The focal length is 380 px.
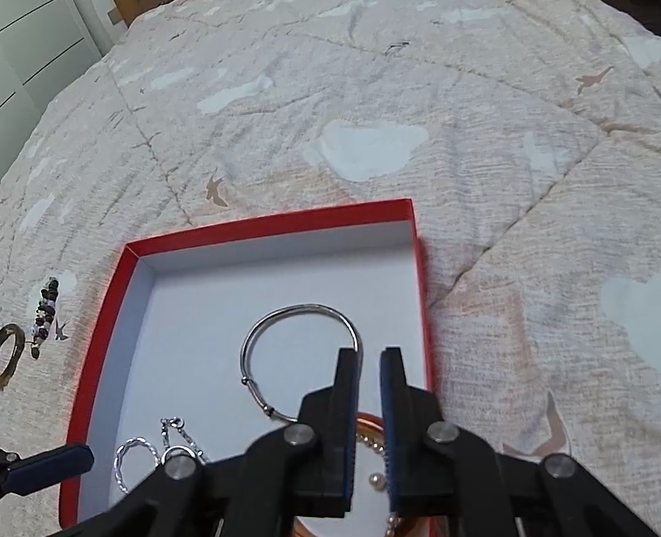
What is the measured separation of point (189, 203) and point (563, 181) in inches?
11.83

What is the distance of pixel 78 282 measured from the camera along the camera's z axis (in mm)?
313

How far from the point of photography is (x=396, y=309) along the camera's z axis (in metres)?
0.21

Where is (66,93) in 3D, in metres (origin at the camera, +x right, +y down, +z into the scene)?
(-0.923, -0.579, 0.982)

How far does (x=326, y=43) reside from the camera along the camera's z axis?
0.49 metres

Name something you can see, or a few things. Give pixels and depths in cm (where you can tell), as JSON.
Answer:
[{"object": "whole box", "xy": [87, 383], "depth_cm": 20.2}, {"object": "beaded bracelet", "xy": [47, 315]}]

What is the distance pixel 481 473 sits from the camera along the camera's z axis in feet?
0.21

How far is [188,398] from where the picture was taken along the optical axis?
0.21 metres

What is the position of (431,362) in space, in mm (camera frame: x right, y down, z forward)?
(46, 44, 170)

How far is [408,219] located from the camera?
21.1cm

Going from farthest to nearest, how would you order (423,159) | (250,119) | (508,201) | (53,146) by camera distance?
(53,146) > (250,119) > (423,159) > (508,201)

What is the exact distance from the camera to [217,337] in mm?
231

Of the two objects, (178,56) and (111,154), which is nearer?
(111,154)

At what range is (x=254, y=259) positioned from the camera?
0.25 meters

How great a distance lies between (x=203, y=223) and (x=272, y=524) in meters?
0.27

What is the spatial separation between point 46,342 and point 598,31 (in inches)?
26.54

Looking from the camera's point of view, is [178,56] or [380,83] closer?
[380,83]

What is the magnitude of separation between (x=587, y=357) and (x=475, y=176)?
14.1 cm
